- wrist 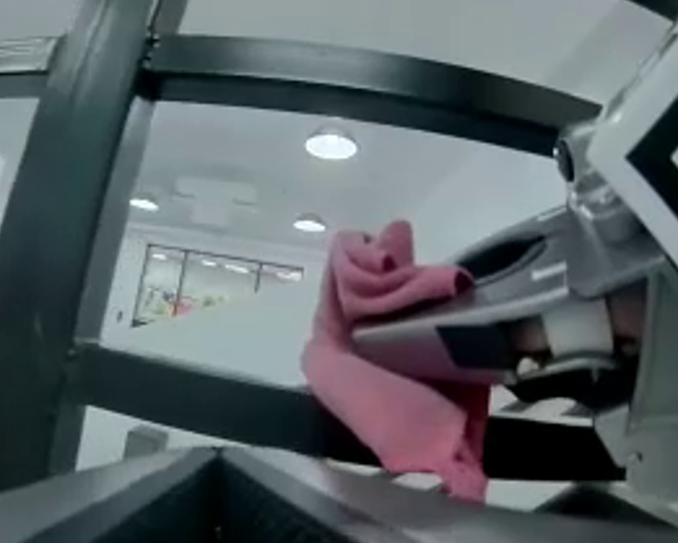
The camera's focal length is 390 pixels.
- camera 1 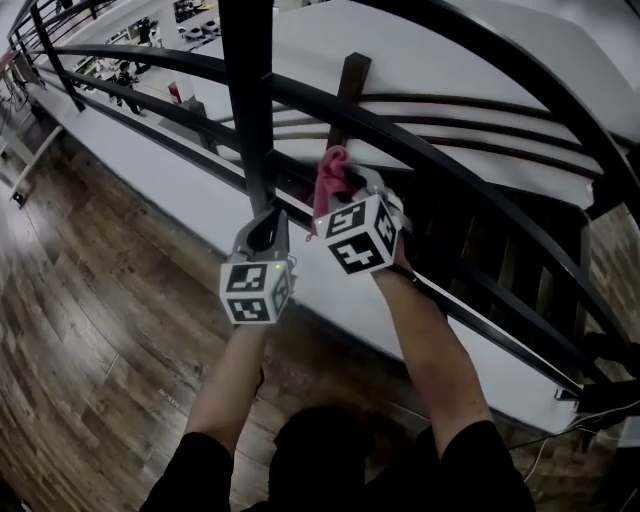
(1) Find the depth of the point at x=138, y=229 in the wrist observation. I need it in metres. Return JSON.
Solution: {"value_m": 7.30}
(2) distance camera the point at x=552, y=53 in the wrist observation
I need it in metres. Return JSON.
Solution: {"value_m": 2.20}
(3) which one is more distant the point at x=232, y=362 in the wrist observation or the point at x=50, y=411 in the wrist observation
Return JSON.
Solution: {"value": "point at x=232, y=362 in the wrist observation"}
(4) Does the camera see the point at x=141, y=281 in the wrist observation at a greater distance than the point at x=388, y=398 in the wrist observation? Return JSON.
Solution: {"value": true}
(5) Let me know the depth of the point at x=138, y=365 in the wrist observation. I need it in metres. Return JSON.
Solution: {"value_m": 0.16}
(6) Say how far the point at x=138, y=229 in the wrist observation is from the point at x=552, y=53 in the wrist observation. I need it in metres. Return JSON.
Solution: {"value_m": 7.45}
